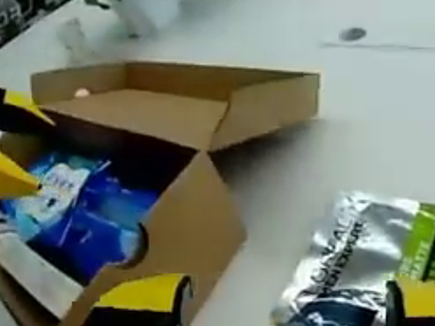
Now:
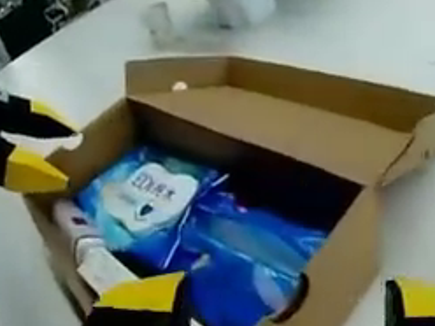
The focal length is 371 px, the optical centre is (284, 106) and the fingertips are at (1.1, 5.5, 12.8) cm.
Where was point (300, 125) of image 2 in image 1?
[167, 111]
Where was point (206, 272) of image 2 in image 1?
[89, 243]
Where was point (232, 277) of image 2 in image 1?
[107, 244]
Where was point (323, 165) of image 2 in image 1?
[173, 139]
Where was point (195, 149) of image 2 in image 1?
[89, 145]
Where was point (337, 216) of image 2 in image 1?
[173, 178]
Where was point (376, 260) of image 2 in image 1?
[240, 224]
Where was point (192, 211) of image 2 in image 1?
[81, 195]
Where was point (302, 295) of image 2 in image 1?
[145, 245]
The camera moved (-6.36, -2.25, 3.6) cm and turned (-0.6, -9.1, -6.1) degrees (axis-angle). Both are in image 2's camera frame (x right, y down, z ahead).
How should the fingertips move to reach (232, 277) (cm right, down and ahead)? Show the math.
In image 1: (107, 244)
Lens distortion: too large to triangulate
Depth ≈ 20.2 cm
Right of the camera ≈ -3.1 cm
Down from the camera ≈ 10.2 cm
From the fingertips = (right, down, depth) − fingertips = (-3.1, 10.2, 20.2) − (1.1, 5.5, 12.8) = (-4.2, 4.7, 7.4) cm
Between the fingers? no
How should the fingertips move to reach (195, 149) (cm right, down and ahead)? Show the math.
In image 1: (89, 145)
Lens distortion: too large to triangulate
Depth ≈ 31.5 cm
Right of the camera ≈ -7.7 cm
Down from the camera ≈ 3.8 cm
From the fingertips = (right, down, depth) − fingertips = (-7.7, 3.8, 31.5) − (1.1, 5.5, 12.8) = (-8.8, -1.7, 18.7) cm
Between the fingers? no
